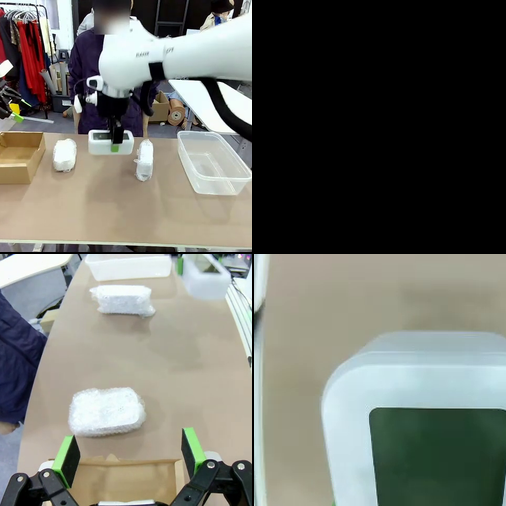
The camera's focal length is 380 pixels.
Q: Nearer to camera: pixel (360,324), or the clock at (440,478)? Reply in plain English.
A: The clock at (440,478) is closer to the camera.
Q: Give the depth of pixel (389,330) relative to the camera. Reply in plain English.
A: That's 14 inches.
Q: How far is pixel (389,330) from pixel (435,353)? Reply in plain English.
A: Approximately 10 inches.
Q: I want to know how far pixel (435,353) is from the camera. Reply in plain English.
A: It's about 4 inches away.
Q: How far is pixel (398,421) from me, looking through this camera? Reply in plain English.
A: It's 4 inches away.
Q: Now find how far pixel (360,324) is from pixel (371,447). Reply in plain English.
A: roughly 11 inches
Q: Can you tell how far pixel (354,478) is from the camera? Reply in plain English.
A: Close to 4 inches.
Q: Find out if pixel (481,356) is farther than 9 inches from the camera
A: No.
